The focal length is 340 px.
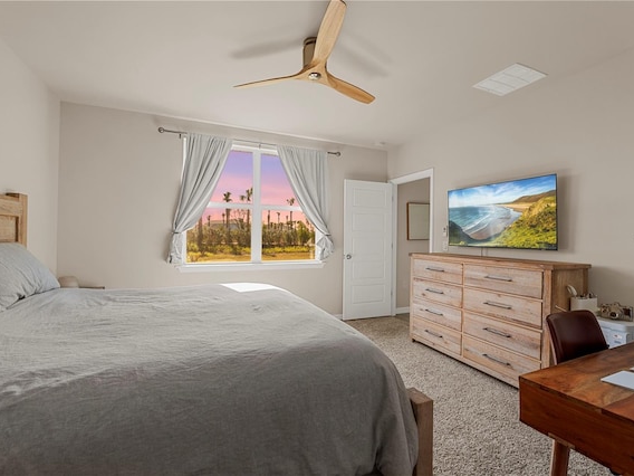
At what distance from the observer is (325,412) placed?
116 centimetres

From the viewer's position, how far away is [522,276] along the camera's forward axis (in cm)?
272

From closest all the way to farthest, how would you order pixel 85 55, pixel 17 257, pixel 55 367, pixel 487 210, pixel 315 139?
pixel 55 367 < pixel 17 257 < pixel 85 55 < pixel 487 210 < pixel 315 139

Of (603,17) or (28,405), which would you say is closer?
(28,405)

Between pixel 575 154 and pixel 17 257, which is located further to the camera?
pixel 575 154

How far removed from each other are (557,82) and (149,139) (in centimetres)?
417

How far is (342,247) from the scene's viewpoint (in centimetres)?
497

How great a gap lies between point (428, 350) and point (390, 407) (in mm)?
2688

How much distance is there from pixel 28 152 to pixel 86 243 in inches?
42.9

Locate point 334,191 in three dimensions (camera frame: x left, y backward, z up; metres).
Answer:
(-0.25, -4.94, 0.68)

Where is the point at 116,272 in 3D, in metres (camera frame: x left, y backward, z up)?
(2.23, -3.78, -0.38)

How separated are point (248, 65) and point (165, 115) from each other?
5.41 ft

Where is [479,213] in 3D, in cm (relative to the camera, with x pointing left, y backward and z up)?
(-174, -363, 26)

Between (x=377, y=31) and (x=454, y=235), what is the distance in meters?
2.45

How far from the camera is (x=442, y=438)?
207 centimetres

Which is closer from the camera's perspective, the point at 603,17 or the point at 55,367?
the point at 55,367

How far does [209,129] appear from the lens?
4.21m

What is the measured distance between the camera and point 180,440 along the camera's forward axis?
0.96 meters

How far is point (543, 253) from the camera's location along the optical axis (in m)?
3.14

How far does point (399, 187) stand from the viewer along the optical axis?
5.50 m

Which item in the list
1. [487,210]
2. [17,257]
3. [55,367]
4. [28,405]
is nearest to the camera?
[28,405]

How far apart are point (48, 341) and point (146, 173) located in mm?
2986

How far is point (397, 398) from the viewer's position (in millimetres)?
1281
